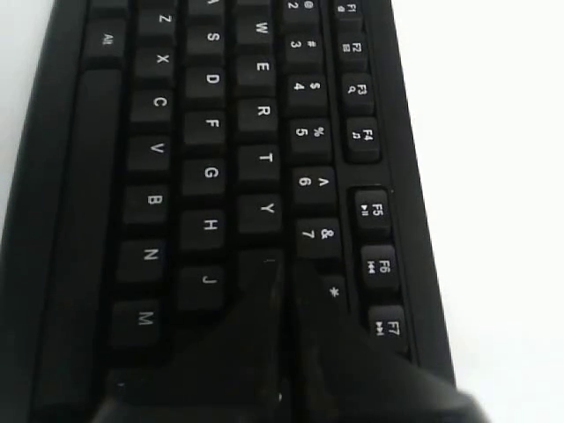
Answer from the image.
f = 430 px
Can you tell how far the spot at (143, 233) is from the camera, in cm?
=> 14.4
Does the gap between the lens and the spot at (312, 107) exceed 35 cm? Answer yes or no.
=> no
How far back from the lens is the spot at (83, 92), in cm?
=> 16.2
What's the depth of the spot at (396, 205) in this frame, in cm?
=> 15.0
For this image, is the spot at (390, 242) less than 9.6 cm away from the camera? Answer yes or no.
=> no
